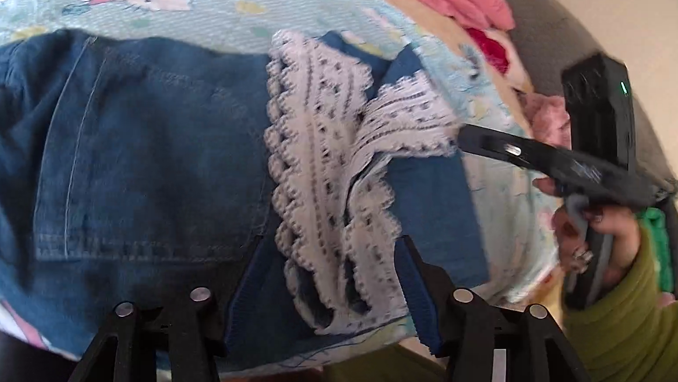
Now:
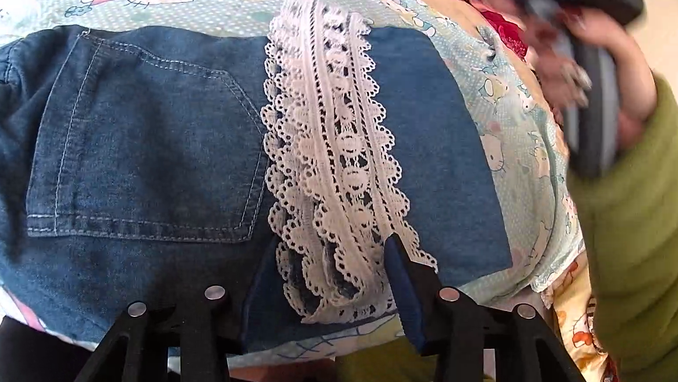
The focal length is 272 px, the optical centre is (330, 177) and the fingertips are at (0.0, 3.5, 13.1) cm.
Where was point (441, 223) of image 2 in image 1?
[429, 242]
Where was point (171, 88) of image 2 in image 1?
[177, 105]
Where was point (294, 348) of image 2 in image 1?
[296, 358]
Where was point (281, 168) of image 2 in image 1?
[287, 189]
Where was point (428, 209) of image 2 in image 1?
[417, 229]
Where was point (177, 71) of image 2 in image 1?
[182, 87]
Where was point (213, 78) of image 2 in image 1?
[217, 96]
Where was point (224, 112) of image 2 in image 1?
[229, 132]
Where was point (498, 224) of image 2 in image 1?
[477, 241]
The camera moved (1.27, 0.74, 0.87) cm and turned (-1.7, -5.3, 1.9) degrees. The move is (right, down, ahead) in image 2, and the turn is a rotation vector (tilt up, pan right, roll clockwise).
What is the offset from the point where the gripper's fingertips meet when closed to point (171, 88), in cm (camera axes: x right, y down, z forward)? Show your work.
Same point in image 1: (177, 105)
Lens distortion: too large to triangulate
Depth by eye ≈ 11.6 cm
Right of the camera ≈ -8.1 cm
Down from the camera ≈ -4.5 cm
From the fingertips = (right, down, depth) − fingertips = (-8.1, -4.5, 11.6) − (0.0, 3.5, 13.1) = (-8.1, -8.0, -1.5) cm
Would closing now pinch that exact spot? no
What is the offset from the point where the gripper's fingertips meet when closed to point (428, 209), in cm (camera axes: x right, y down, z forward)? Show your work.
Same point in image 1: (417, 229)
Lens distortion: too large to triangulate
Depth by eye ≈ 15.7 cm
Right of the camera ≈ 6.0 cm
Down from the camera ≈ 2.0 cm
From the fingertips = (right, down, depth) − fingertips = (6.0, 2.0, 15.7) − (0.0, 3.5, 13.1) = (6.0, -1.5, 2.6) cm
Would closing now pinch that exact spot? no
